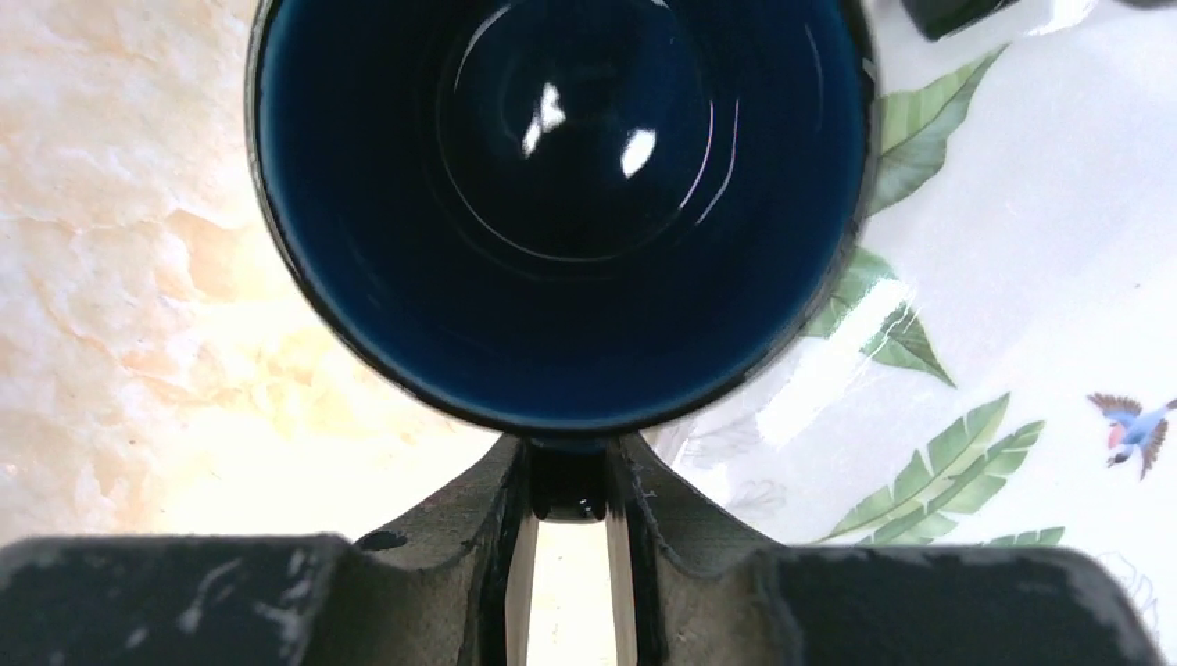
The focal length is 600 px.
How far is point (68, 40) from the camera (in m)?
0.170
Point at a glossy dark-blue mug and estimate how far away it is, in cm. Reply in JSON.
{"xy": [561, 174], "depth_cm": 15.5}
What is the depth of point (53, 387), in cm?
20.7
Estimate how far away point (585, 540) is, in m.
0.209
